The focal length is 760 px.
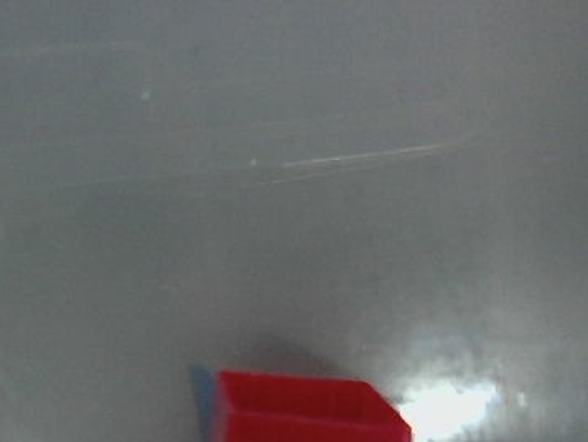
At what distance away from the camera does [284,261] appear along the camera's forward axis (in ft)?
0.519

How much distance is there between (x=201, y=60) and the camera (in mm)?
154

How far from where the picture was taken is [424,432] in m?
0.164

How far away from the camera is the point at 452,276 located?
0.538 ft

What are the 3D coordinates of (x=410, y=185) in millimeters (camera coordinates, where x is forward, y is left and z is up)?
(162, -24, 7)

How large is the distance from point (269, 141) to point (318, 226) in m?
0.020

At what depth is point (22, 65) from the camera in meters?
0.148

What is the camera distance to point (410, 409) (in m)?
0.164

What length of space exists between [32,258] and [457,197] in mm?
88

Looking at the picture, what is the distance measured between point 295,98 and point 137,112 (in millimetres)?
32

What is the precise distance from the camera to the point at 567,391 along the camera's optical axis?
0.169 metres

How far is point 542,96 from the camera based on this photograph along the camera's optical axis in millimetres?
166

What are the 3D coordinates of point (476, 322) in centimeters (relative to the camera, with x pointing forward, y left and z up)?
(16.5, -3.9, -2.2)

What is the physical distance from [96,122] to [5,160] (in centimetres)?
1.9

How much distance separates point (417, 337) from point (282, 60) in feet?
0.210

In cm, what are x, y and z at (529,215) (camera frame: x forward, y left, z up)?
(16.6, -4.9, 0.1)

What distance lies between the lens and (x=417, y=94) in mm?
162

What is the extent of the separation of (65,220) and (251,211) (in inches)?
1.48
